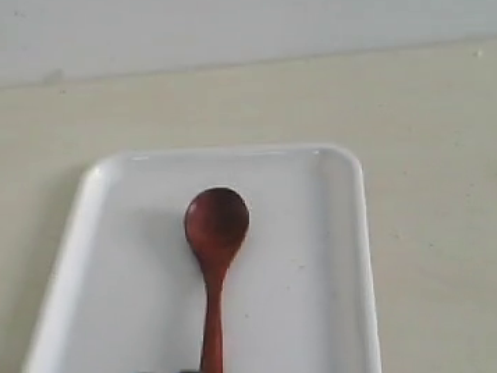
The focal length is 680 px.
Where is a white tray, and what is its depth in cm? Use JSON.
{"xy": [123, 309], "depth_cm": 42.8}
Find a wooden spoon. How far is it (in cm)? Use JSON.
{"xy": [216, 220], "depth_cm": 44.7}
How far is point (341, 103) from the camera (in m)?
0.53
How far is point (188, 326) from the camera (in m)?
0.41
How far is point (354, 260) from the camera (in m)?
0.42
